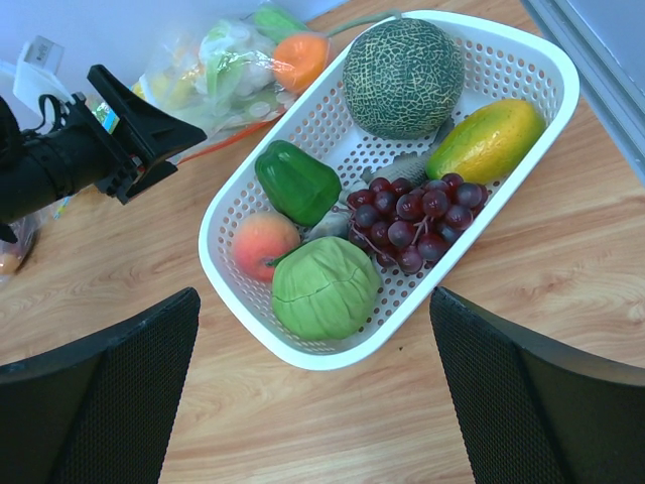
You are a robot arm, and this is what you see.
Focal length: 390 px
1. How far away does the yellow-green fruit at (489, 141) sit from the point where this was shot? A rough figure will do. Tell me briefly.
About 340 mm.
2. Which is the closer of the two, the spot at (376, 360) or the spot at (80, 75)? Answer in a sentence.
The spot at (376, 360) sits closer.
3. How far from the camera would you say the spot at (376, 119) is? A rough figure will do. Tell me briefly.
Maybe 377 mm.
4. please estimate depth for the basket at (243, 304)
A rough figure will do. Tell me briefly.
353 mm, roughly.
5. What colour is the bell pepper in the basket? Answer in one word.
Green
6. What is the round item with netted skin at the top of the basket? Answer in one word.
Melon
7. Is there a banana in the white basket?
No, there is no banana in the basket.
